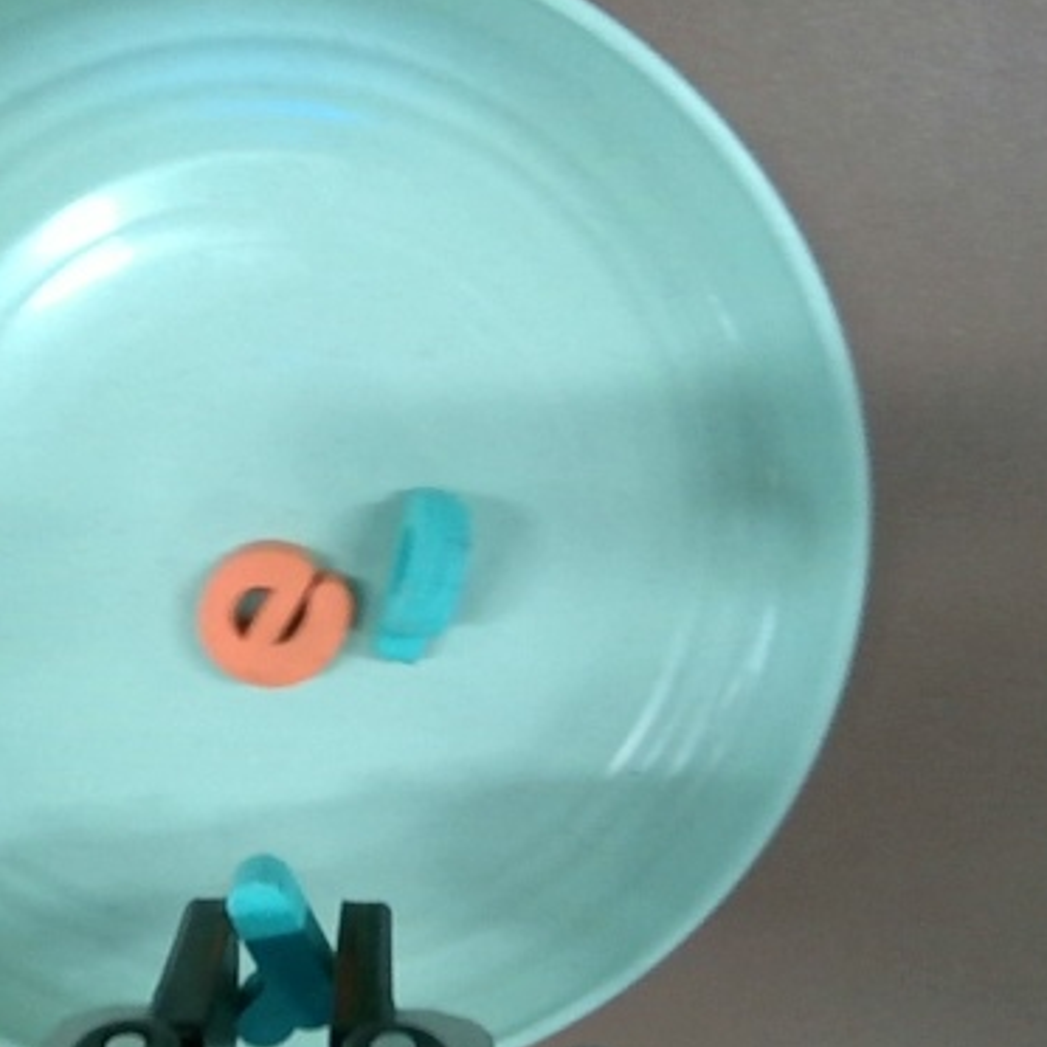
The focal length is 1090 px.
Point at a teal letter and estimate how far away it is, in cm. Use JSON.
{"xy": [274, 941], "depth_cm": 14.9}
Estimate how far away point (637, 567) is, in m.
0.199
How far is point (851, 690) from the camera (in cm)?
21.2
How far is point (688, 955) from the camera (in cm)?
22.5
